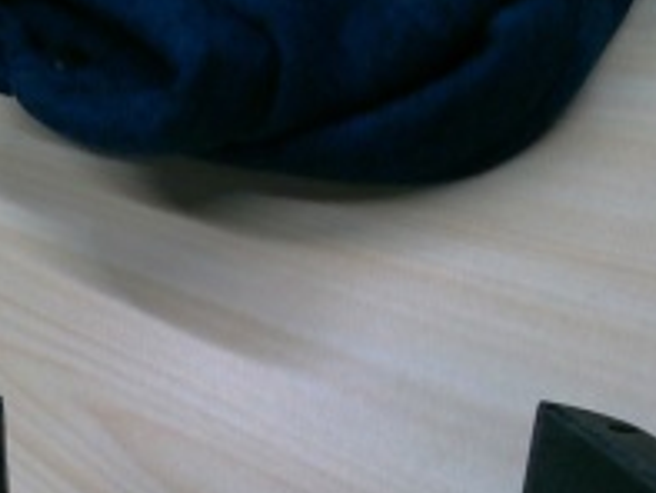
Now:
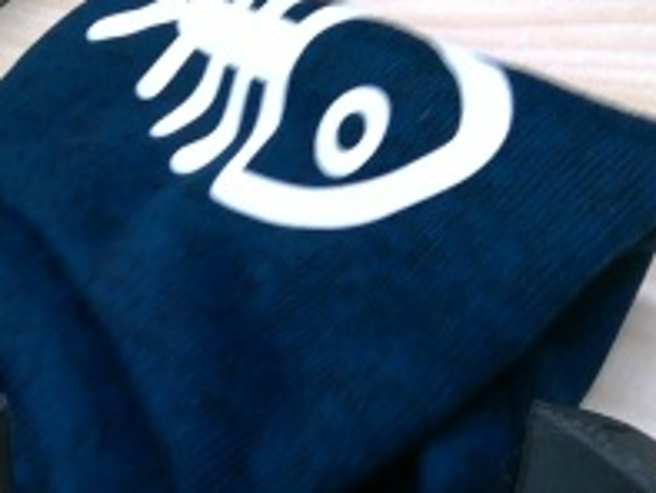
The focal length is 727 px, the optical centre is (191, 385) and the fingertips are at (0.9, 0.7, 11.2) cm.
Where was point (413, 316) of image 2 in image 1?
out of view
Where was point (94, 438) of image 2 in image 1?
[203, 11]
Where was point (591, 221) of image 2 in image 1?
out of view
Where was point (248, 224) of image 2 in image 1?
out of view
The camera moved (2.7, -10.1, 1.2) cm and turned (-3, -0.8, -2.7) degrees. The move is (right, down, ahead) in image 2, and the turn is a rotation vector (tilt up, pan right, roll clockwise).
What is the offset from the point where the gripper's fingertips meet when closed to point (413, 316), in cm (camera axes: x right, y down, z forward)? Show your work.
In image 1: out of view, so can't triangulate
Depth ≈ 14.7 cm
Right of the camera = (x - centre x) * depth / focal length = (413 - 191) * 14.7 / 727 = 4.5 cm
Down from the camera = (y - centre y) * depth / focal length = (316 - 385) * 14.7 / 727 = -1.4 cm
Offset = (right, down, depth) - fingertips = (4.5, -1.4, 14.7) - (0.9, 0.7, 11.2) = (3.6, -2.1, 3.5) cm
Would the fingertips close on that exact spot? no
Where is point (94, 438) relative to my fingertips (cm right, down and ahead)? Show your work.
In image 1: (203, 11)
Lens distortion: small
Without the rotation = (203, 11) rotated by (3, 0.8, 2.7) degrees = (233, -37)
Parallax in y = -37 - 438 = -475 px
Pixels from centre = -37 - 385 = -422 px
Depth = (focal length * move down - pixels from centre * move ahead) / parallax = (727 * (-10.1) - (-422) * 1.2) / (-475) = (-7342.7 - (-506.4)) / (-475) = -6836.3 / (-475) = 14.4 cm
Right of the camera = (x - centre x) * depth / focal length = (94 - 191) * 14.4 / 727 = -1.9 cm
Down from the camera = (y - centre y) * depth / focal length = (438 - 385) * 14.4 / 727 = 1.0 cm
Offset = (right, down, depth) - fingertips = (-1.9, 1.0, 14.4) - (0.9, 0.7, 11.2) = (-2.8, 0.3, 3.2) cm
Would the fingertips close on that exact spot? no
